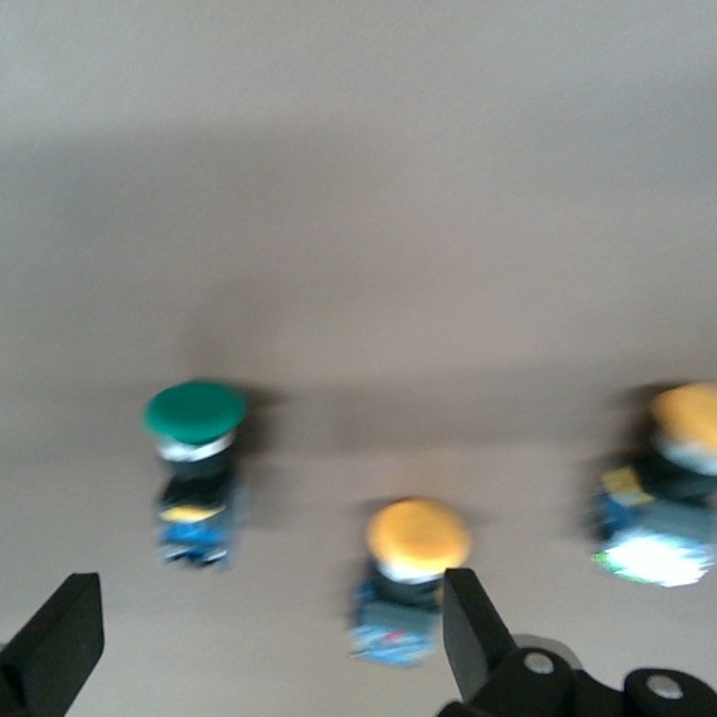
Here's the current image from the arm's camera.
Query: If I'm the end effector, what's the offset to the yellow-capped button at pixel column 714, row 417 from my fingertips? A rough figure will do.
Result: 6 inches right, 2 inches up, 2 inches forward.
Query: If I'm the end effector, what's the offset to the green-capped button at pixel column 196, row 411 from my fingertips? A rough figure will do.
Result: 1 inch left, 1 inch up, 3 inches forward.
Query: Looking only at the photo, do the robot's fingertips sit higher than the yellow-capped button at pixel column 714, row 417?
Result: No.
